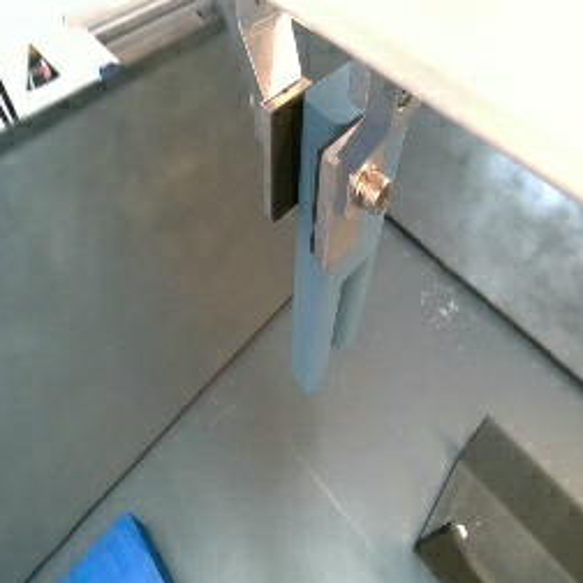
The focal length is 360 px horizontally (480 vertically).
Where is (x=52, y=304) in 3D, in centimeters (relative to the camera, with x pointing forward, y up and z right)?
(27.3, -0.7, -18.4)

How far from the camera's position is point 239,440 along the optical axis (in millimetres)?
337

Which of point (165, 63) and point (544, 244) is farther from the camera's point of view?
point (544, 244)

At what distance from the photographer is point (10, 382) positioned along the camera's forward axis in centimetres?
26.0

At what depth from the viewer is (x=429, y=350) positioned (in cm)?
39.4

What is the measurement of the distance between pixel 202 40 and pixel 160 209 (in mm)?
125

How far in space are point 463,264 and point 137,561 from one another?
39.6 cm

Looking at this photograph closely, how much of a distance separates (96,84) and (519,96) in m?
0.319

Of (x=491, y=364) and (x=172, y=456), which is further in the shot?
(x=491, y=364)

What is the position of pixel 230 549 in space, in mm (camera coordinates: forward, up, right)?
(296, -161, -51)

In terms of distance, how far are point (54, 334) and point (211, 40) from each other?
0.780ft

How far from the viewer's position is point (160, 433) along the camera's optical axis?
1.076 ft

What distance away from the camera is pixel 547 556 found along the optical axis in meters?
0.305

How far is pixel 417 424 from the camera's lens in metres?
0.356

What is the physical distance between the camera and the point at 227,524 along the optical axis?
11.99 inches

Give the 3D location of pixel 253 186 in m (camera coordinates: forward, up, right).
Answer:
(0.370, 0.080, -0.039)

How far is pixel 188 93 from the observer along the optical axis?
32.7 centimetres

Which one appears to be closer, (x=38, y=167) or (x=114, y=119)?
(x=38, y=167)

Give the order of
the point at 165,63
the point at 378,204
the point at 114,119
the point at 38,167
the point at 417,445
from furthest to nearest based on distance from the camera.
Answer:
1. the point at 417,445
2. the point at 165,63
3. the point at 114,119
4. the point at 38,167
5. the point at 378,204

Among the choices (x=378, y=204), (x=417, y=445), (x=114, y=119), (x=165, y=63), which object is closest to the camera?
(x=378, y=204)

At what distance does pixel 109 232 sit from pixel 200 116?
0.114m

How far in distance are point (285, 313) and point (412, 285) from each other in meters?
0.155

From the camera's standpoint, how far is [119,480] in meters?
0.309
